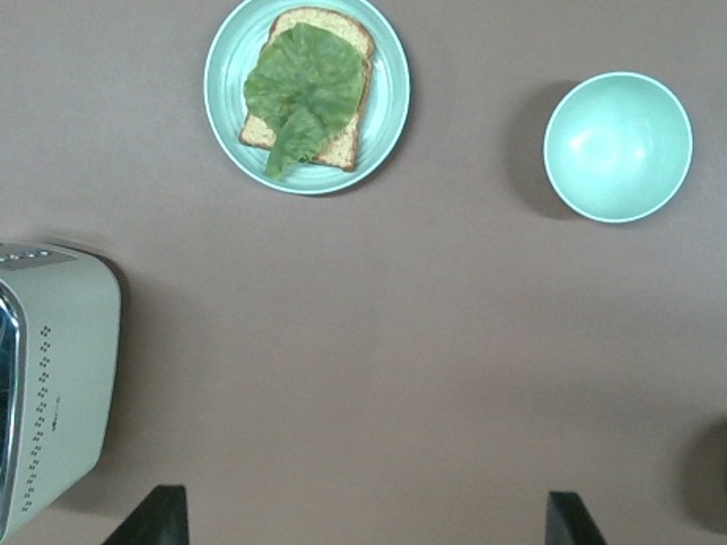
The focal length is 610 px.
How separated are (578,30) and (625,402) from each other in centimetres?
38.0

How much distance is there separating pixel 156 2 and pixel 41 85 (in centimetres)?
14.6

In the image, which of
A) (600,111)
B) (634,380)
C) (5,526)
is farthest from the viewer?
(634,380)

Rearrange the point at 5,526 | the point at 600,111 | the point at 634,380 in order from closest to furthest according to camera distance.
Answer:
the point at 5,526 → the point at 600,111 → the point at 634,380

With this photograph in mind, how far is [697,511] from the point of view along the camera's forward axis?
624 millimetres

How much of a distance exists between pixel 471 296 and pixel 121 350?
378 mm

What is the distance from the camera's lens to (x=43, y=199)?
659 millimetres

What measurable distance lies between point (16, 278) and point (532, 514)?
0.547m

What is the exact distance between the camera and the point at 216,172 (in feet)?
2.094

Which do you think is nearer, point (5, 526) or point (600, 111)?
point (5, 526)

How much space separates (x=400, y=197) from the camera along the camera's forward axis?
0.622 meters

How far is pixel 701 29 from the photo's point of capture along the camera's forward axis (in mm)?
575

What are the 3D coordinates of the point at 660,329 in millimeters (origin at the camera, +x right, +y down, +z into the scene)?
(308, 60, 609)

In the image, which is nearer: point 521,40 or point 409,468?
point 521,40

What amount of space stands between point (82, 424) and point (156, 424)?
8.6 centimetres

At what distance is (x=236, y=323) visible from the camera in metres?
0.654

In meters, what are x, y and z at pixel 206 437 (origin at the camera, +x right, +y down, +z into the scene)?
(-0.170, 0.180, 0.672)

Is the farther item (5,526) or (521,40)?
(521,40)

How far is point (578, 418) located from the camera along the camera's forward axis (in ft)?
2.057

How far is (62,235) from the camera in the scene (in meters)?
0.662

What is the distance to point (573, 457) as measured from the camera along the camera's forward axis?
632 millimetres

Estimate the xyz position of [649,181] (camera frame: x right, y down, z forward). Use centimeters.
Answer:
(27.4, -8.7, 56.7)

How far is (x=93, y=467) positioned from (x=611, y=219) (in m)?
0.582
